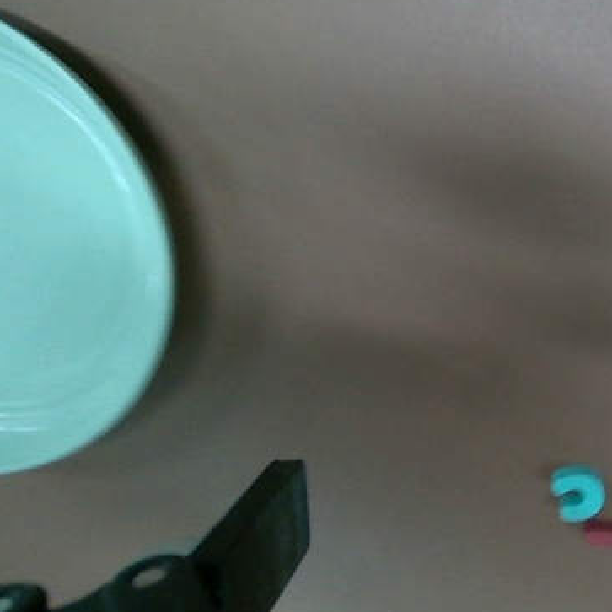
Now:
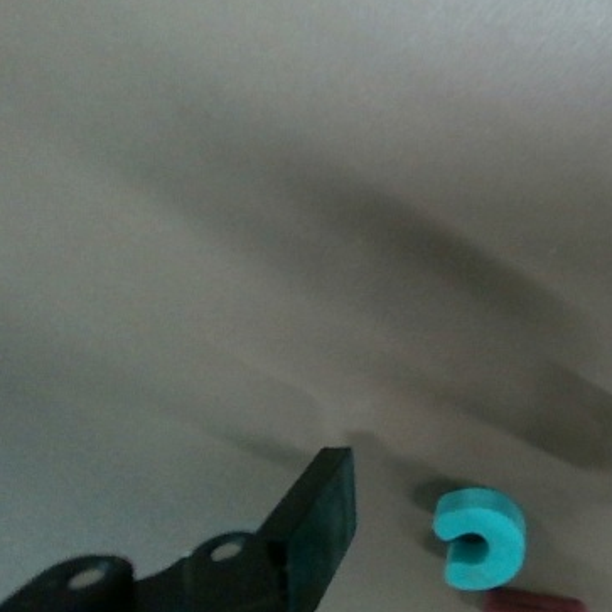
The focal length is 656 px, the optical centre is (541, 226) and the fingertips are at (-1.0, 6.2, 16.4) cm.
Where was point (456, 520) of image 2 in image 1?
[563, 483]
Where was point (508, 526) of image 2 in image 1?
[594, 483]
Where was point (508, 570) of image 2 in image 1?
[596, 507]
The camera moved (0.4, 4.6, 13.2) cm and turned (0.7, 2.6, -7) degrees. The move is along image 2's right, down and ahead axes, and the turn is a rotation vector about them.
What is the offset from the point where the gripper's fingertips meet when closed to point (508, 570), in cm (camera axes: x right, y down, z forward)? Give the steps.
Same point in image 1: (596, 507)
Lens distortion: small
Without the rotation = (596, 507) rotated by (-0.7, -2.6, 7) degrees = (531, 519)
Disparity in y = 519 - 570 = -51 px
Pixels from centre = 519 - 226 = 293 px
Depth = (focal length × move down - pixels from centre × move ahead) / disparity = (656 × 4.6 - 293 × 13.2) / (-51) = (3017.6 - 3867.6) / (-51) = -850 / (-51) = 16.7 cm
Right of the camera = (x - centre x) × depth / focal length = (508 - 541) × 16.7 / 656 = -0.8 cm
Down from the camera = (y - centre y) × depth / focal length = (570 - 226) × 16.7 / 656 = 8.8 cm
Offset = (right, down, depth) - fingertips = (-0.8, 8.8, 16.7) - (-1.0, 6.2, 16.4) = (0.2, 2.6, 0.3) cm
Would closing now pinch that exact spot? no
